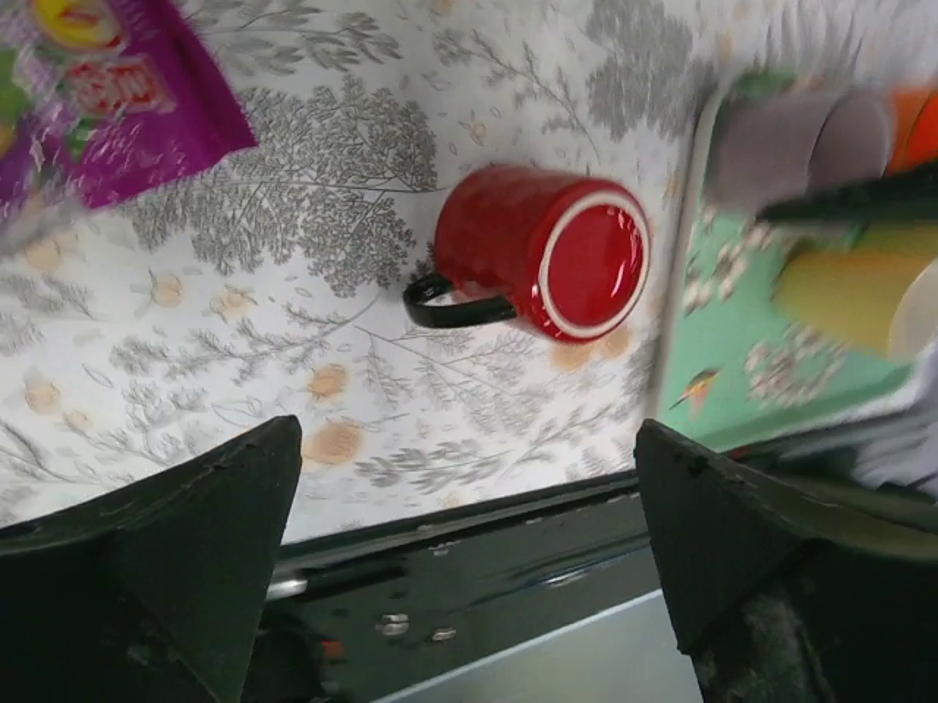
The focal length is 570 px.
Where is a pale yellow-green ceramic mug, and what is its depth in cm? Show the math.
Pixel: (871, 300)
Edges: (851, 344), (863, 253)
Size in pixels = sqrt((863 - 851)^2 + (344 - 253)^2) = 92 px
Actual size ≈ 7.3 cm
Distance from the camera = focal length * actual size / size in pixels = 570 * 7.3 / 92 = 45.2 cm
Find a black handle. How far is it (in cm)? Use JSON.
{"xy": [487, 311], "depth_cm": 27.2}
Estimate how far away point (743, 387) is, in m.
0.522
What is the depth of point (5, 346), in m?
0.236
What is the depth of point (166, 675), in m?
0.085
